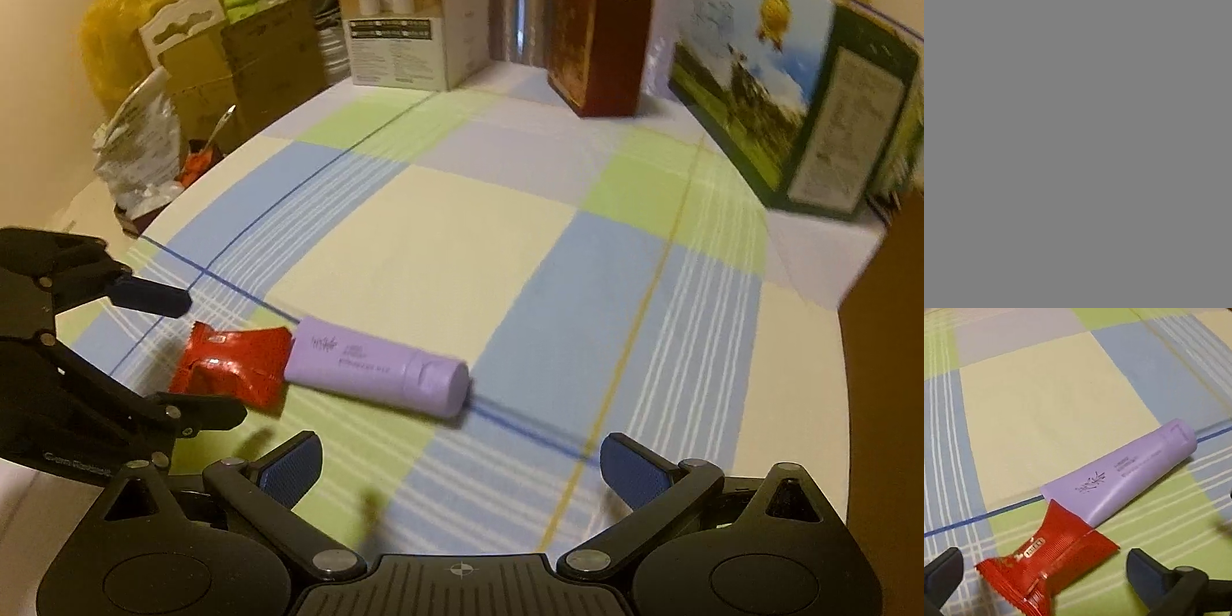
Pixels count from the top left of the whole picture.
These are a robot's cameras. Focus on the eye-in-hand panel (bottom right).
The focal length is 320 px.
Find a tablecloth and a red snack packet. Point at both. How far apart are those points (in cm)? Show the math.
Tablecloth: at (1045, 385), depth ≈ 27.5 cm
Red snack packet: at (1050, 570), depth ≈ 16.1 cm
Gap across the image ≈ 13.1 cm
Depth gap = 27.5 − 16.1 = 11.4 cm
Total distance = √(gap across the image² + depth gap²) = √(13.1² + 11.4²) = 17.4 cm
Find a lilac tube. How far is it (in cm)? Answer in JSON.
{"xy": [1122, 472], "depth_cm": 20.0}
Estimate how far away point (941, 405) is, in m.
0.273
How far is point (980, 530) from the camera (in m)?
0.204
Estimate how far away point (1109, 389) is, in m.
0.265
